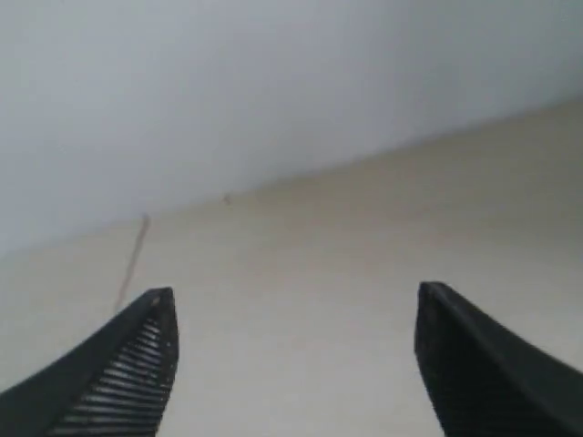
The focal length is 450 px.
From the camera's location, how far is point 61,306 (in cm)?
54.1

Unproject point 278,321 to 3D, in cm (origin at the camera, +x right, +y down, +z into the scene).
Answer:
(-1.1, 11.4, 41.3)

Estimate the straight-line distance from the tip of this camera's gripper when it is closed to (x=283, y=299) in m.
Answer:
0.32

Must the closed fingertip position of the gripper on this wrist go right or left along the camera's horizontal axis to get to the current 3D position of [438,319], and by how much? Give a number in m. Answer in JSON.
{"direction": "right", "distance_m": 0.032}

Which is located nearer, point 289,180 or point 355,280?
point 355,280

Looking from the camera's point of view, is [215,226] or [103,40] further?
[215,226]

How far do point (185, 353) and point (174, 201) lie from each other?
21.3cm

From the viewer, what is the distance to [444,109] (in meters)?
0.47

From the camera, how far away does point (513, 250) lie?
14.88 inches

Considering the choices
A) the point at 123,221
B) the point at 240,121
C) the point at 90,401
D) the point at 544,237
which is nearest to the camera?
the point at 90,401

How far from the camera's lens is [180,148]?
52.1 cm

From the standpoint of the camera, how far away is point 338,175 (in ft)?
1.72

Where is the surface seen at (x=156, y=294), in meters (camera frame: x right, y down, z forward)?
(-0.033, 0.023, 0.110)

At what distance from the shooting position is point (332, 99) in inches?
18.51

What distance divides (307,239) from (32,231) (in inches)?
15.84

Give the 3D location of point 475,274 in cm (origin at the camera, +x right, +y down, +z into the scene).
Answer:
(15.5, 6.3, 37.5)

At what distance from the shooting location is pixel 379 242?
0.43 m

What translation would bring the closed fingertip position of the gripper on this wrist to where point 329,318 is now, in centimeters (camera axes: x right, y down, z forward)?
(3.3, 7.4, 27.7)

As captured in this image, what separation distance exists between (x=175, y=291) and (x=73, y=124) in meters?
0.22

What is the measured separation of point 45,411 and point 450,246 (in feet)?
1.25

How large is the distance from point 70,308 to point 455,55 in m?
0.51

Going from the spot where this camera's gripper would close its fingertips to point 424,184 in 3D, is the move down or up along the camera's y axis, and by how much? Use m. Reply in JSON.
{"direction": "up", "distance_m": 0.046}

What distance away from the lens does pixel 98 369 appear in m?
0.08

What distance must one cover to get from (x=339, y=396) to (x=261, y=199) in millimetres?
258

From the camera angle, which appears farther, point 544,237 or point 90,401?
point 544,237

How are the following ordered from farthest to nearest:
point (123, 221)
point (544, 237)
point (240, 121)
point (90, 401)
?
point (123, 221)
point (240, 121)
point (544, 237)
point (90, 401)

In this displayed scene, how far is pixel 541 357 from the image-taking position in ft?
0.26
